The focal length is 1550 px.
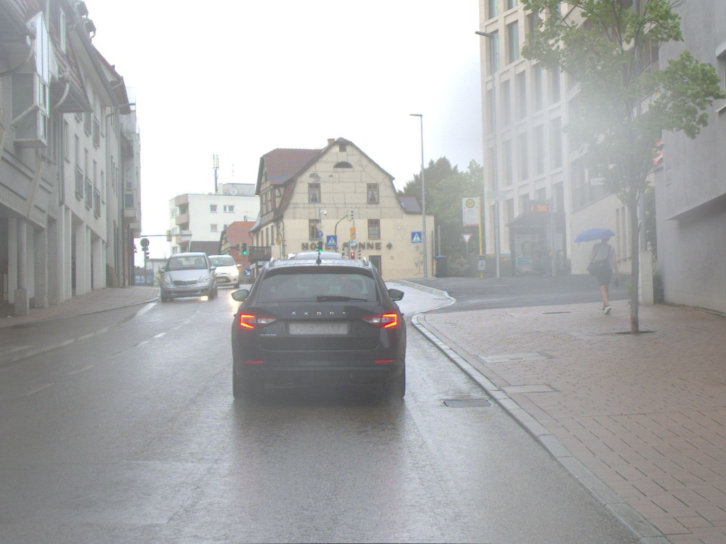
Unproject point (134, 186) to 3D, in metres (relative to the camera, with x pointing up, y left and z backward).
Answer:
(3.68, 9.94, -67.54)

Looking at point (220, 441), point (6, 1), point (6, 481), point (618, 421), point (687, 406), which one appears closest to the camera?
point (6, 481)

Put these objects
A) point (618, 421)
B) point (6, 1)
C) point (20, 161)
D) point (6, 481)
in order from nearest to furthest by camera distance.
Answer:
point (6, 481) < point (618, 421) < point (6, 1) < point (20, 161)

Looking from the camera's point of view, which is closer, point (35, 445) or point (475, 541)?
point (475, 541)

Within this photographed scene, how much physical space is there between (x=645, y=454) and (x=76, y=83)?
34.8 m

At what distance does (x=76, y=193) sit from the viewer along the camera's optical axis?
49506 mm

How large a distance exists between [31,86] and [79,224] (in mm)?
10623

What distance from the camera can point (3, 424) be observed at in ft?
48.4

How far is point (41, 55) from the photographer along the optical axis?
129 feet

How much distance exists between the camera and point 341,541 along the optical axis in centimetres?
828

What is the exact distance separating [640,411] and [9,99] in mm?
26295

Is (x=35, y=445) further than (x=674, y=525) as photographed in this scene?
Yes

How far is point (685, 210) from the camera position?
3301 centimetres

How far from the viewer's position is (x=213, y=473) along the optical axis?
430 inches

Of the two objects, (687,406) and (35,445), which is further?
(687,406)

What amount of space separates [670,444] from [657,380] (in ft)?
17.4

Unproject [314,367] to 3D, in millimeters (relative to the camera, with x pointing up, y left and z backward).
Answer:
(-896, 455, -14689)

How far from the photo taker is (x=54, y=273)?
46311mm

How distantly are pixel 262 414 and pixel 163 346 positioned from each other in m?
12.1

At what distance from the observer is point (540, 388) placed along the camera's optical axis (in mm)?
16992

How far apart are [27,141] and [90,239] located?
16471 mm

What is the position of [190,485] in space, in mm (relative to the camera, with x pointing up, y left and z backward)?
(-1403, 1137, -10273)

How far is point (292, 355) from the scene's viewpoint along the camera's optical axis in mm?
14787
